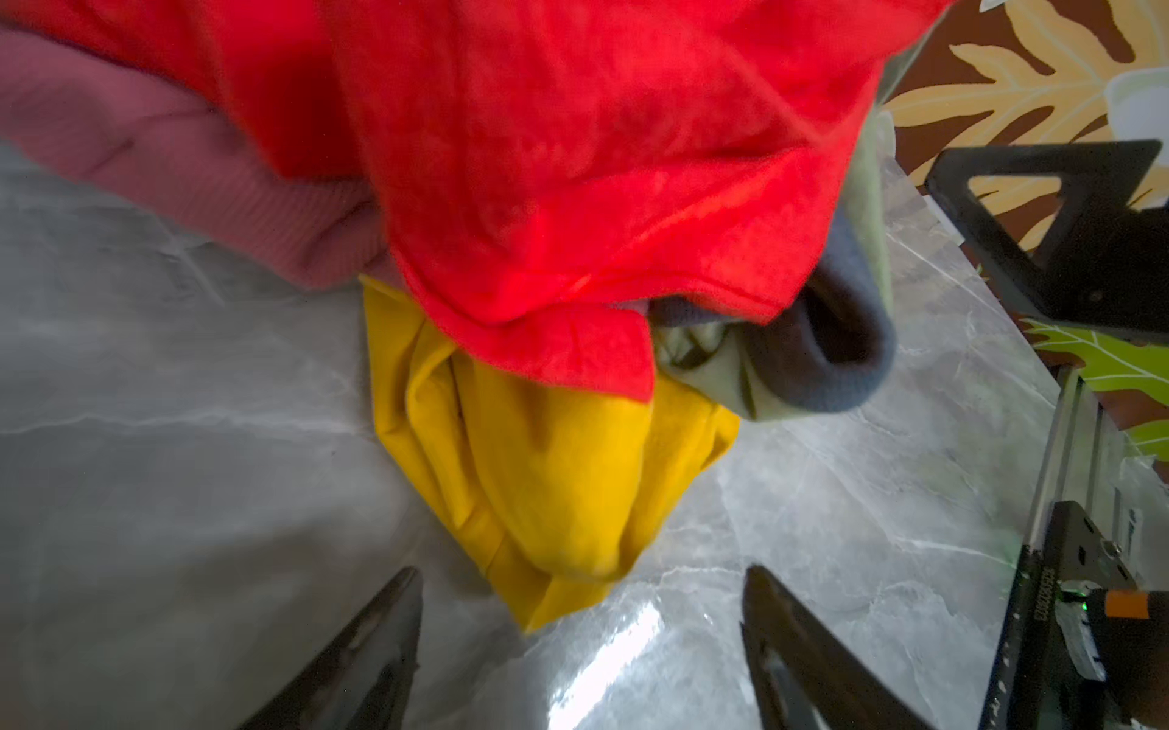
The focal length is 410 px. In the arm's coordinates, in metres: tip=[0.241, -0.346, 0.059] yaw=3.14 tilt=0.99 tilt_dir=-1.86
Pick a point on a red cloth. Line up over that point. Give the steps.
Red cloth: at (603, 153)
Where the gripper would land: (541, 595)
Offset right in the image ~ -0.023 m, ignoring height (the point only appears right of the landing spot because of the viewpoint)
Offset up in the image ~ 0.057 m
Image right, in the arm's axes = (cos(yaw), sin(yaw)) = (cos(3.14), sin(3.14)) = (-1.000, 0.002)
Image up, in the arm's axes = (-sin(yaw), cos(yaw)) = (-0.002, -1.000)
Move = offset right * image right + offset up * image up = -0.023 * (-1.000, 0.002) + 0.057 * (-0.002, -1.000) = (0.023, -0.057) m
Target = tip + move = (0.241, -0.346) + (0.023, -0.057) = (0.264, -0.403) m
Distance to move = sqrt(0.023**2 + (-0.057)**2) = 0.061 m
Lined up before moving (within 0.02 m)? 0.061 >= 0.02, so no
